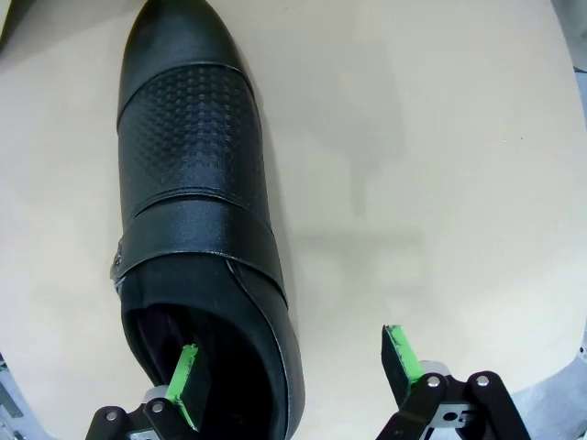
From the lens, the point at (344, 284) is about 21.0 cm away.
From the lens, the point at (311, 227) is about 20.7 cm away.
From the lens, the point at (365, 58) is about 17.5 cm away.
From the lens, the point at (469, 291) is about 19.2 cm away.
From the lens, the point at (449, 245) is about 18.9 cm away.
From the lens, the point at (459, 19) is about 15.4 cm away.
